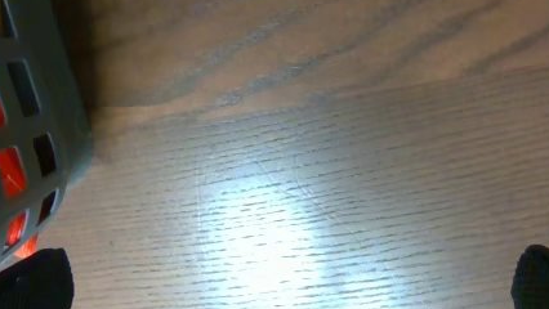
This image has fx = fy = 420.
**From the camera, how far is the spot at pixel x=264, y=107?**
226 millimetres

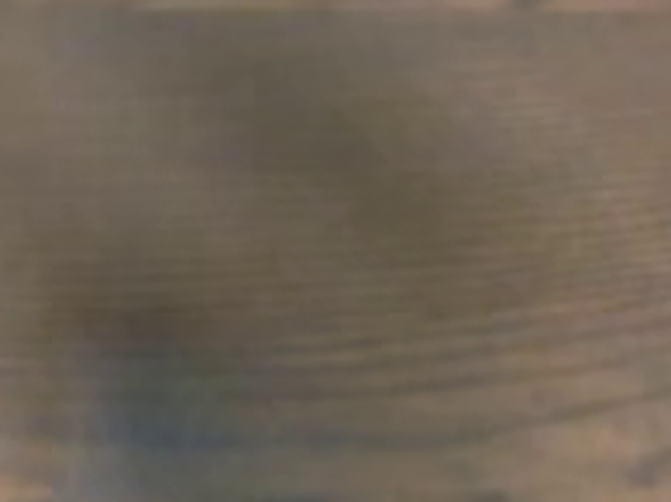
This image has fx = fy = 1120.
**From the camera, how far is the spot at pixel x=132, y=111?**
390 millimetres

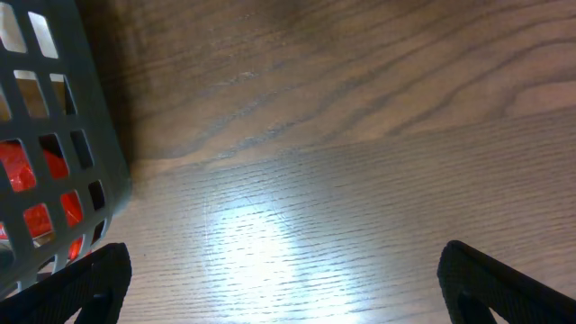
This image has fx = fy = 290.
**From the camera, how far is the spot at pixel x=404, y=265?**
232 millimetres

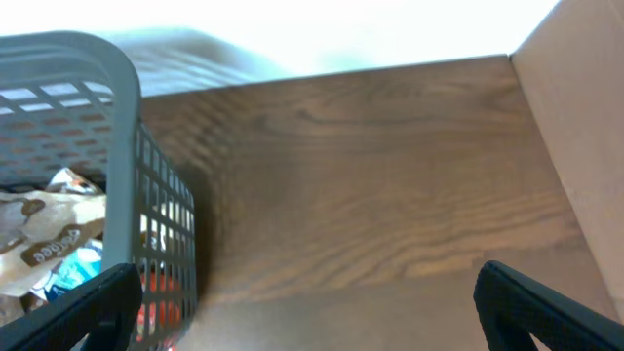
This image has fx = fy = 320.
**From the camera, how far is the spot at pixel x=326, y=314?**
431 millimetres

